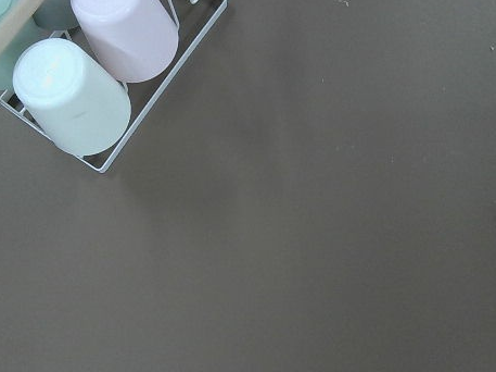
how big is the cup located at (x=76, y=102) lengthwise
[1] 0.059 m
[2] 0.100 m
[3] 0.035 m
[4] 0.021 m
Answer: 2
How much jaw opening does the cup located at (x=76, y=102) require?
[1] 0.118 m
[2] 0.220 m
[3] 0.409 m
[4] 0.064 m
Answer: 4
